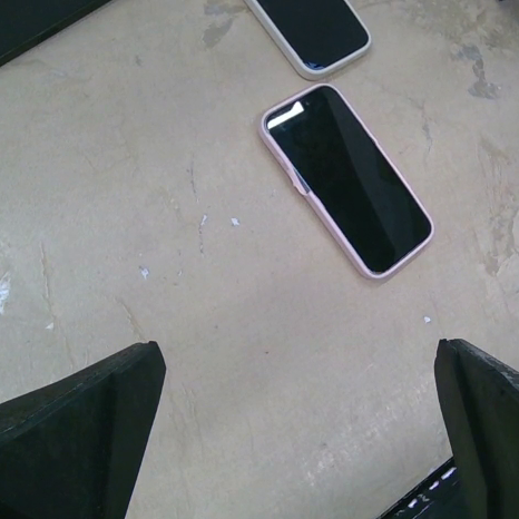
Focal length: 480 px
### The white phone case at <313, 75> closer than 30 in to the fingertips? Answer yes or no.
Yes.

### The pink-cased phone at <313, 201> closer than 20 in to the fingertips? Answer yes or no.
Yes.

